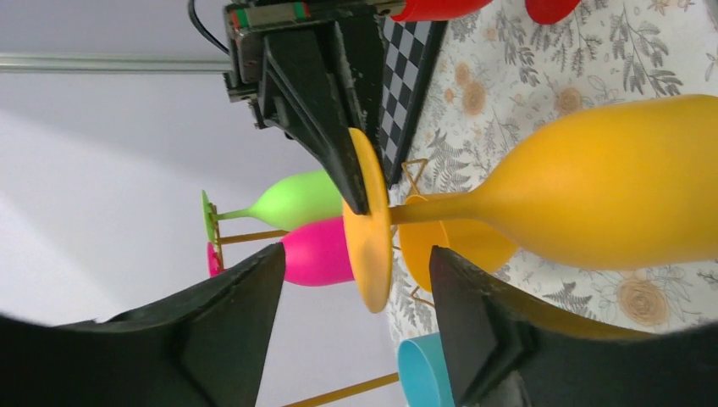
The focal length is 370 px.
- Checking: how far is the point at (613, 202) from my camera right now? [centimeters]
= 14.1
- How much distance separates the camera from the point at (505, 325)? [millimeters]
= 71
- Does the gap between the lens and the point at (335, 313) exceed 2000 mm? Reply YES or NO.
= NO.
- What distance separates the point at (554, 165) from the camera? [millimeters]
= 148
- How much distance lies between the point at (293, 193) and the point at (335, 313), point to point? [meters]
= 0.446
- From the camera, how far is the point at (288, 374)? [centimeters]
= 76.0
